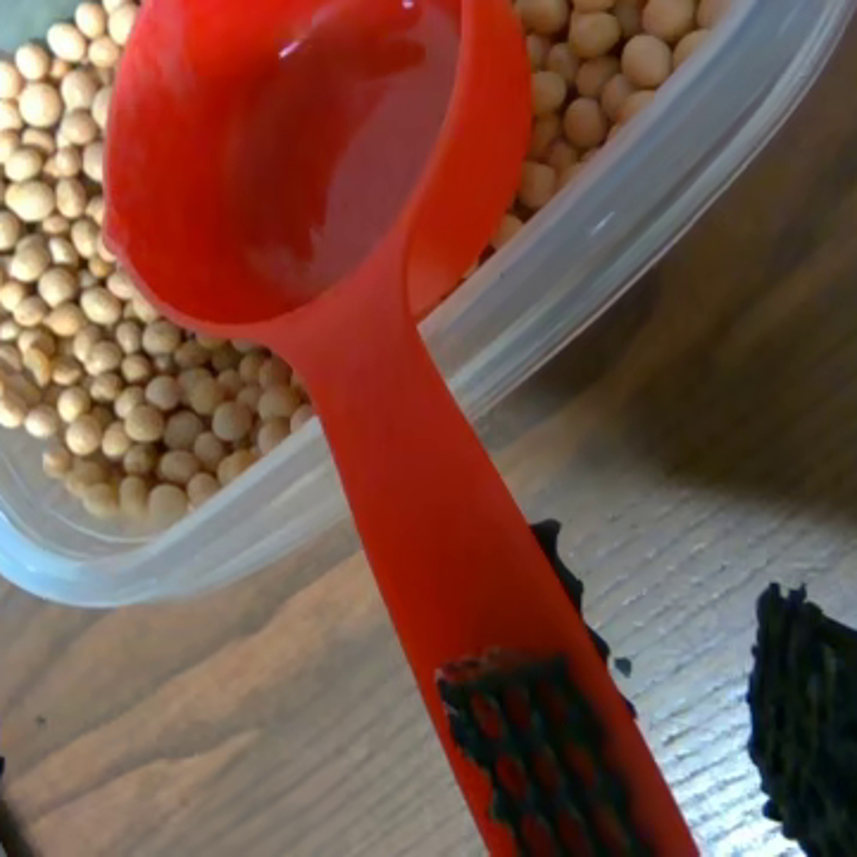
The lateral move that lines the hand up with the scoop is 4 mm to the left.
The scoop has a depth from the camera of 125 mm.
